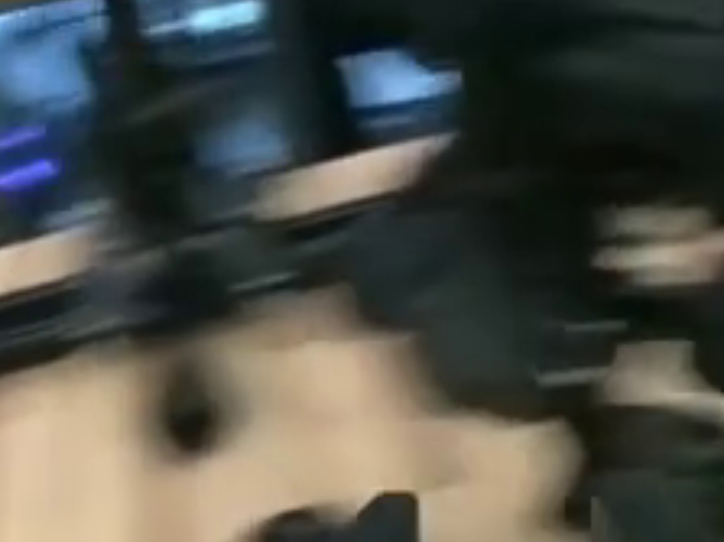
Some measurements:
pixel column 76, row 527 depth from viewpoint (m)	0.527
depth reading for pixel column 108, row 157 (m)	0.604
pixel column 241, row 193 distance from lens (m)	0.668
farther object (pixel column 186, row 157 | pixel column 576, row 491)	pixel column 186, row 157
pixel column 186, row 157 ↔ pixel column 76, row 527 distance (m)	0.221
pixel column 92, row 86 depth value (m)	0.591
